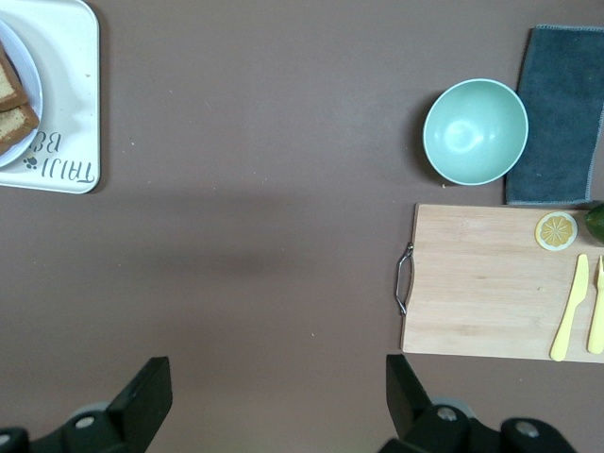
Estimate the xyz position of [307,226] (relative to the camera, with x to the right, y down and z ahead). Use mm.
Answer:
(5, -2, 550)

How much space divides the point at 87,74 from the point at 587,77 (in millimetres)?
697

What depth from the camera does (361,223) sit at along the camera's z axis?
54.7 cm

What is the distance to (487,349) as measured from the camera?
0.571 m

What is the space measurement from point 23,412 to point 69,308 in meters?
0.217

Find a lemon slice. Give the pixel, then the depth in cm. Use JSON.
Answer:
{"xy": [556, 231], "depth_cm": 52.9}

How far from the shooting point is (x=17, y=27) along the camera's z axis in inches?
19.97

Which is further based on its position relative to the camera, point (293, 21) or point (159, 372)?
point (293, 21)

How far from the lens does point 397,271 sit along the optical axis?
0.559 metres

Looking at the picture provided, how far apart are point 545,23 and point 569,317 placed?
1.406ft

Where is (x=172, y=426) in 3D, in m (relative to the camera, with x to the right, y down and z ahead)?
(-0.226, 0.340, 0.621)

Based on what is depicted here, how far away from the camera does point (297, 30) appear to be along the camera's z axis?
1.633 feet

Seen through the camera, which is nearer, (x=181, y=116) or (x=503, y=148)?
(x=503, y=148)

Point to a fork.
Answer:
(595,302)

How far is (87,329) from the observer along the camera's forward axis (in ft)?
1.935

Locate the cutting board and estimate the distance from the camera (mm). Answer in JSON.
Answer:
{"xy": [481, 283], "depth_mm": 551}

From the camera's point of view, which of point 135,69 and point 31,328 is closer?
point 135,69

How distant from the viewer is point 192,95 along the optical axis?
517mm

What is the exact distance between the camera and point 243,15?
0.496 meters

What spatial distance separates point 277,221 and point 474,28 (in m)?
0.381

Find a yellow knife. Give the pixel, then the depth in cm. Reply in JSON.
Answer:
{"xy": [569, 308], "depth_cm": 55.4}
